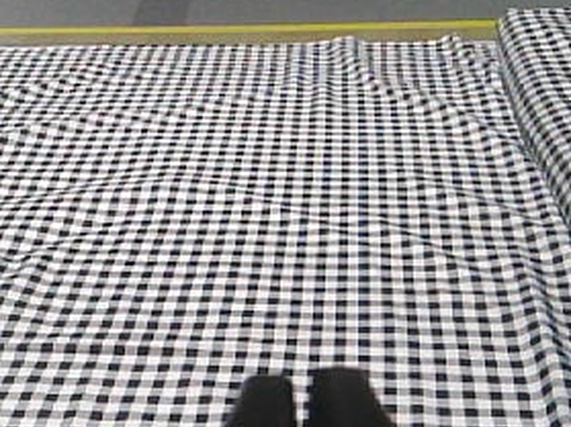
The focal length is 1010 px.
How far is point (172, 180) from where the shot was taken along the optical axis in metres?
1.114

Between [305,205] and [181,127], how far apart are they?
0.811ft

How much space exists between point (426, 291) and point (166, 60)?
66.5 cm

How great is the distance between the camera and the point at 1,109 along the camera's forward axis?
4.271 ft

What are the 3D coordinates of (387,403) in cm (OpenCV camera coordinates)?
(8.0, 14.8, 78.8)

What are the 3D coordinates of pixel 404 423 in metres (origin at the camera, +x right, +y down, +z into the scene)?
(0.090, 0.159, 0.768)

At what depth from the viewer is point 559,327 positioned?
85.8cm

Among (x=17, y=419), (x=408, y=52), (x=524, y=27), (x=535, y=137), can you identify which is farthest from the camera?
(x=408, y=52)

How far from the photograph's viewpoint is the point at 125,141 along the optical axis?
3.944ft

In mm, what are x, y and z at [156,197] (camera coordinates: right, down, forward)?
(-137, -17, 1082)

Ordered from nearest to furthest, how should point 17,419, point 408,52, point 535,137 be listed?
point 17,419 < point 535,137 < point 408,52

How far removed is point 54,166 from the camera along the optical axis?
1.154m

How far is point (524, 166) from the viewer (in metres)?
1.116

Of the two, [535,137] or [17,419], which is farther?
[535,137]

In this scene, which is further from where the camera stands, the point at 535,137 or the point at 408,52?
the point at 408,52

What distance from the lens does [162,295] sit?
92.4cm

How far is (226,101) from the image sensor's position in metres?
1.299

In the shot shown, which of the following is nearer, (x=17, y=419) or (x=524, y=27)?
(x=17, y=419)

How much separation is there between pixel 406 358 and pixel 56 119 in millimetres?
621

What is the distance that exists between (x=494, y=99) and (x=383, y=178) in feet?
0.827

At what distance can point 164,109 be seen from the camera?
1.285 metres

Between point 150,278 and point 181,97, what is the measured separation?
0.427 m

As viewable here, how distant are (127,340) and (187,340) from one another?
0.166ft
